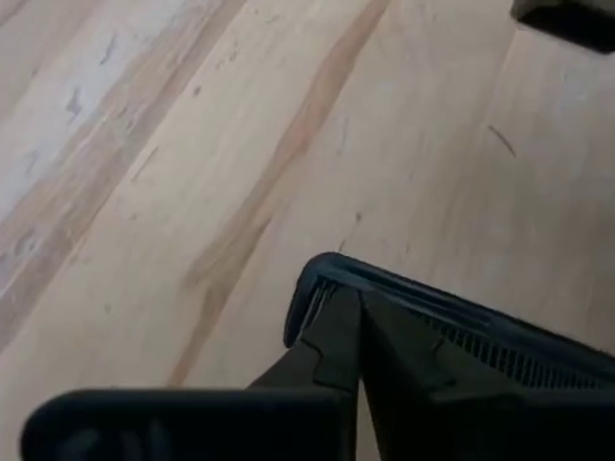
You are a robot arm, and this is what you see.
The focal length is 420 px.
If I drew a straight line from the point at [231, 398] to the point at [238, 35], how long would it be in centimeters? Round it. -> 14
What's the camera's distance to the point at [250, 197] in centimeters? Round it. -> 12
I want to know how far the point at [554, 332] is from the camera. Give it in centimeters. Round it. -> 11
